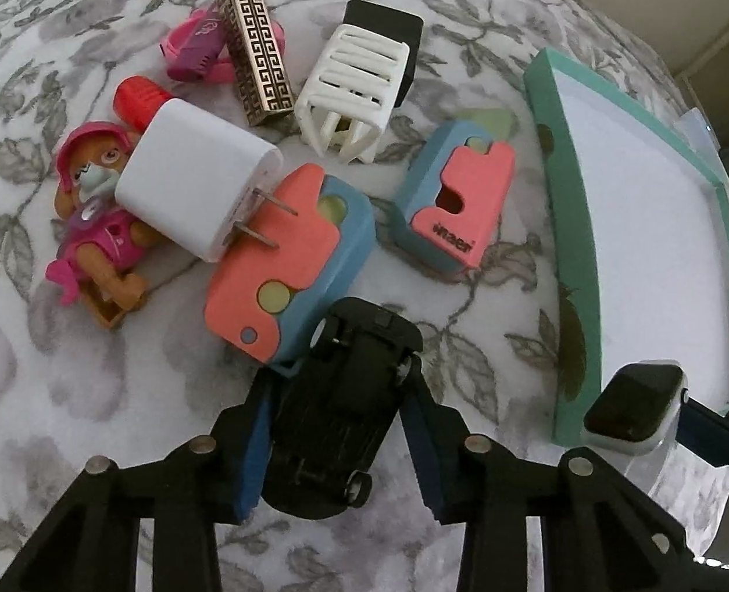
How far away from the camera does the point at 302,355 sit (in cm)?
11.0

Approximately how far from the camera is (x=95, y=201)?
88 millimetres

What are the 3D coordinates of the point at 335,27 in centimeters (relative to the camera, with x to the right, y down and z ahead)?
(-1.4, -15.6, 16.4)

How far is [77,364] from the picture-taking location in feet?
0.340

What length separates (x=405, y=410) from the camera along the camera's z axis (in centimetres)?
10.8

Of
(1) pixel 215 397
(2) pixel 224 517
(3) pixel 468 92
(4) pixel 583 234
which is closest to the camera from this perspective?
(2) pixel 224 517

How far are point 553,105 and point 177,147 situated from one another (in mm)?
185

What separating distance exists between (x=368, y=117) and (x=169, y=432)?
129mm

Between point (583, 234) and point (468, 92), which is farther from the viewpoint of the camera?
point (468, 92)

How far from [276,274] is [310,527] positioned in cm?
9.5

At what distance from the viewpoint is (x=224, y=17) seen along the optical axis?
0.115 m

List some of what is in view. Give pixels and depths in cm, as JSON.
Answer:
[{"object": "black toy car", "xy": [343, 399], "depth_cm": 10.0}]

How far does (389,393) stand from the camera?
10.5 centimetres

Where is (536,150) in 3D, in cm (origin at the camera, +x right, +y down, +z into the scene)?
(10.0, -8.2, 17.6)

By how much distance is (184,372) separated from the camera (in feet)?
0.377

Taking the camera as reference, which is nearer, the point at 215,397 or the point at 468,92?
the point at 215,397

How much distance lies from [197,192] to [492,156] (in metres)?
0.120

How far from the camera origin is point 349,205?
122mm
